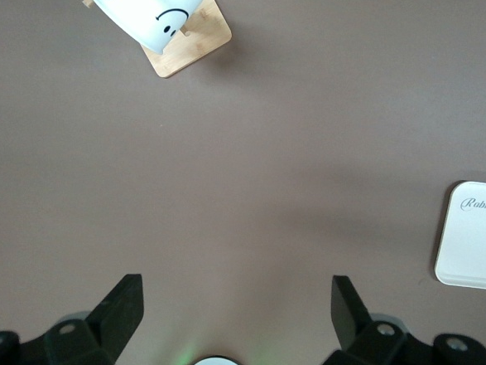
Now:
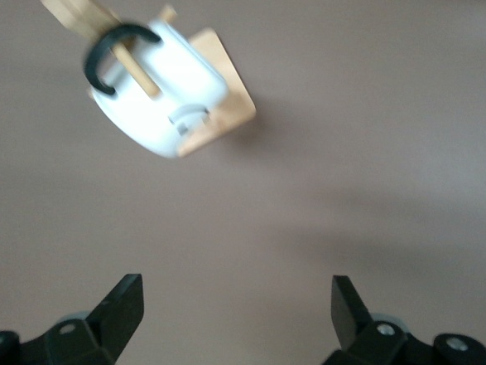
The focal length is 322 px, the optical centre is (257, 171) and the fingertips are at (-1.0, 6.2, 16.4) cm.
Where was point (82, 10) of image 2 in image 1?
out of view
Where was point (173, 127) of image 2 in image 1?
[159, 23]
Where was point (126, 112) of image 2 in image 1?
[121, 8]
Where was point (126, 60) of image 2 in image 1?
out of view
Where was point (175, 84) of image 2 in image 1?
out of view
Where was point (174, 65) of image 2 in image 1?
out of view
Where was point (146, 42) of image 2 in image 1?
out of view
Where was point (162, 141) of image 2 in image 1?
[151, 36]
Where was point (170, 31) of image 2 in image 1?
out of view
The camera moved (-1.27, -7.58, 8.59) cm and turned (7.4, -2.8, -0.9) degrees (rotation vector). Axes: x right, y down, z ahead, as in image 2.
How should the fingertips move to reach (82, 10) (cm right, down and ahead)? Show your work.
Match in image 1: out of view, so can't triangulate
Depth by eye: about 21.7 cm
Right of the camera: about -12.0 cm
Down from the camera: about -11.0 cm
From the fingertips = (right, down, depth) - fingertips = (-12.0, -11.0, 21.7) - (-1.0, 6.2, 16.4) = (-11.0, -17.2, 5.3) cm
Between the fingers? no
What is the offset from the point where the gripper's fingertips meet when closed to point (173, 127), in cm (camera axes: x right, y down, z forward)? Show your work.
Match in image 1: (159, 23)
Lens distortion: small
Without the rotation = (159, 23) rotated by (-7.4, 2.8, 0.9) degrees = (182, 71)
Parallax in y = 71 - 127 = -56 px
Pixels from centre = 71 - 171 = -100 px
Depth = (focal length * move down - pixels from centre * move ahead) / parallax = (322 * (-7.58) - (-100) * 8.59) / (-56) = (-2440.76 - (-859)) / (-56) = -1581.76 / (-56) = 28.2 cm
Right of the camera = (x - centre x) * depth / focal length = (173 - 257) * 28.2 / 322 = -7.4 cm
Down from the camera = (y - centre y) * depth / focal length = (127 - 171) * 28.2 / 322 = -3.9 cm
From the fingertips = (right, down, depth) - fingertips = (-7.4, -3.9, 28.2) - (-1.0, 6.2, 16.4) = (-6.4, -10.1, 11.8) cm
Between the fingers? no
